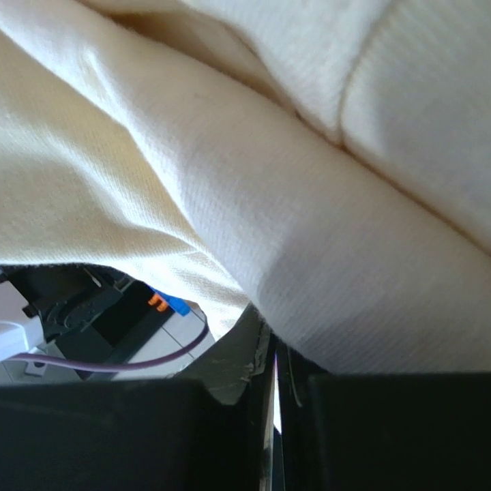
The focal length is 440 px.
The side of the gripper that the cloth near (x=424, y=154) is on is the right.
